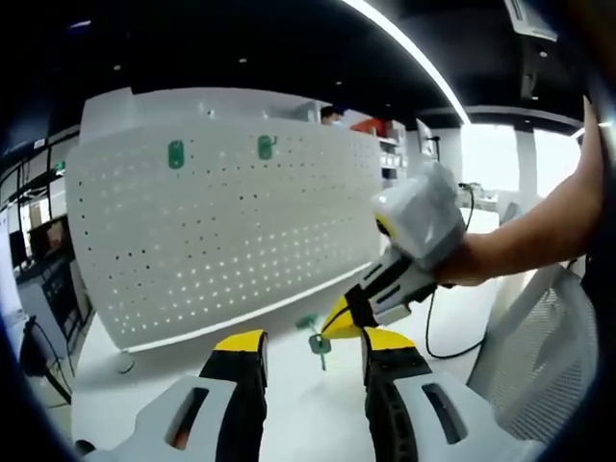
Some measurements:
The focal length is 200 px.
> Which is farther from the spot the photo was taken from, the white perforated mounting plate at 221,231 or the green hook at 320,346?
The white perforated mounting plate
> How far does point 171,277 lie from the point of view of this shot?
27.2 cm
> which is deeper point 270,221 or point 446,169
Point 270,221
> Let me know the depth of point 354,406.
18.0 cm
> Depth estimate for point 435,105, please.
328.6 cm
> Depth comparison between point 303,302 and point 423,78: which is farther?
Point 423,78
